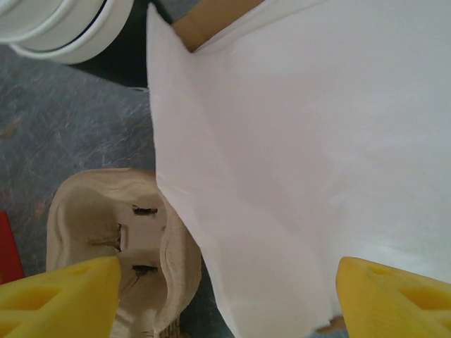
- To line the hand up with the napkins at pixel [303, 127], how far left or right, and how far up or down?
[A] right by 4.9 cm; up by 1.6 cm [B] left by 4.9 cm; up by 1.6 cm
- A
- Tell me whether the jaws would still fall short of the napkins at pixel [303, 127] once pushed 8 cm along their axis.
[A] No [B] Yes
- B
